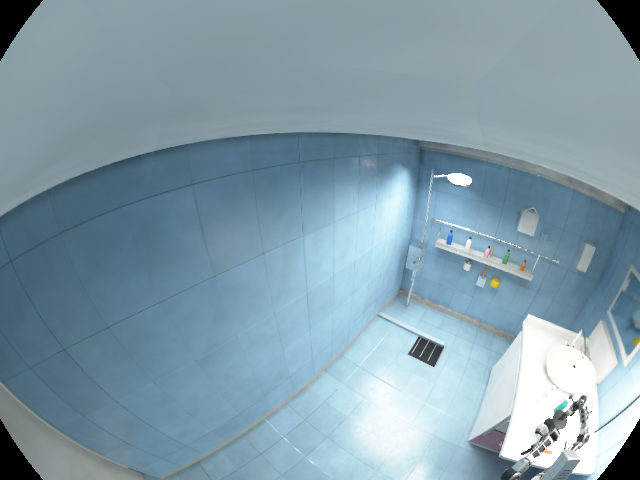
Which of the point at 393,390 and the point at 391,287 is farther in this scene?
the point at 391,287

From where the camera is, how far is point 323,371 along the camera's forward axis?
2.266 metres

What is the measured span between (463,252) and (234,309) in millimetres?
2563

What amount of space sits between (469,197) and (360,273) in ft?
5.519

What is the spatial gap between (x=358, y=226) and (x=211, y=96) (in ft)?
5.820

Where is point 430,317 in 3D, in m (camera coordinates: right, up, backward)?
(1.675, -1.175, -2.920)

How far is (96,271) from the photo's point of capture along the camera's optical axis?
20.96 inches

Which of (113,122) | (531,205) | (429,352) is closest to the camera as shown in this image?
(113,122)

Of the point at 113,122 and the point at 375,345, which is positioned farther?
the point at 375,345

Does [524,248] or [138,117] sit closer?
[138,117]

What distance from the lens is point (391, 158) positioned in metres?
1.955

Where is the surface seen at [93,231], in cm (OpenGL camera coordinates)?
(-82.8, 3.1, -50.2)

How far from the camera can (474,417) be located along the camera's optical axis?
1412mm

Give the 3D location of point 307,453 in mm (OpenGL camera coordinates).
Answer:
(-116, -1986, -1368)

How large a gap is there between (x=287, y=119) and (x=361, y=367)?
2662 millimetres

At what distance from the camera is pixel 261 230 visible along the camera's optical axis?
1118 millimetres

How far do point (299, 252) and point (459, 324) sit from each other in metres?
2.854

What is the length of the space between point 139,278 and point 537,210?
343.7 cm

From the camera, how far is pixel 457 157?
219.2cm

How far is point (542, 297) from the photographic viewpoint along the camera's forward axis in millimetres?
1780

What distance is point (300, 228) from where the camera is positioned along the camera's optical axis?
4.365 feet

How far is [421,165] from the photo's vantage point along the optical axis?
8.415ft

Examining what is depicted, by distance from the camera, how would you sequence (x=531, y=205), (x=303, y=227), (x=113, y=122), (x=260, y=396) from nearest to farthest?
(x=113, y=122), (x=303, y=227), (x=260, y=396), (x=531, y=205)
